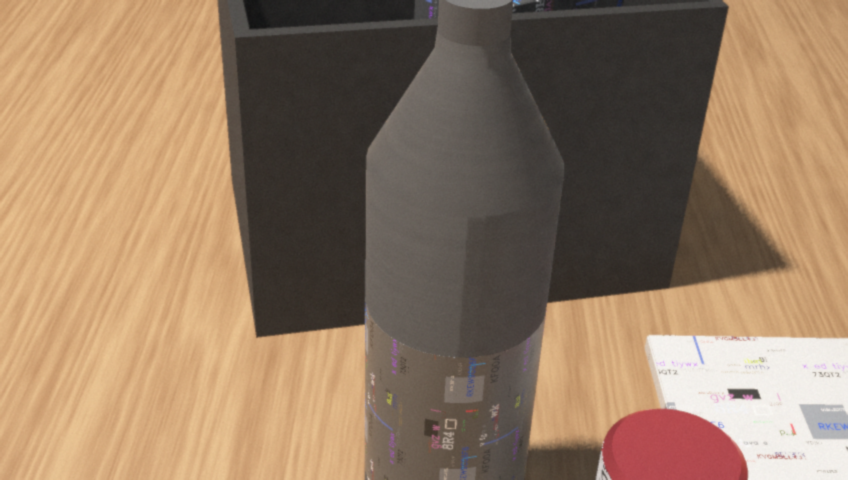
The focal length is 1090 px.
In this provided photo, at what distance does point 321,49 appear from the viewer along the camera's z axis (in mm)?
620

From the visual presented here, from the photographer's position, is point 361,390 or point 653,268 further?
point 653,268

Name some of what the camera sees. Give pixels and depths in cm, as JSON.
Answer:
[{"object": "bottle", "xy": [458, 259], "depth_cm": 46.0}]

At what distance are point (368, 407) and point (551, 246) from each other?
0.134 m

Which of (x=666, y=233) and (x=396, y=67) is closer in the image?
(x=396, y=67)

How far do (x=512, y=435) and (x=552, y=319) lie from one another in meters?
0.230

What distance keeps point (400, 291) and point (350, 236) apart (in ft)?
0.735

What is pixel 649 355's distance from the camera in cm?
72.4

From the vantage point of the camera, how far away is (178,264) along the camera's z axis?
2.609 ft

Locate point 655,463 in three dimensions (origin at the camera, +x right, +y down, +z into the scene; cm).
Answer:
(10.4, 10.0, 48.8)

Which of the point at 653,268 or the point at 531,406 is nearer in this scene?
the point at 531,406

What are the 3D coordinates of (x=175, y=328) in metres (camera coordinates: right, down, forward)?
(-0.169, 0.060, 0.737)

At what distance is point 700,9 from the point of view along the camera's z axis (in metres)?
0.661

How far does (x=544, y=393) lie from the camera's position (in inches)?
27.49

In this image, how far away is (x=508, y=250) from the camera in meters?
0.462

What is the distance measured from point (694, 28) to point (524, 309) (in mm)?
270

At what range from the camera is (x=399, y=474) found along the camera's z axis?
54.8 centimetres

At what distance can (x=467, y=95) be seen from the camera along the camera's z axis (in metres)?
0.440
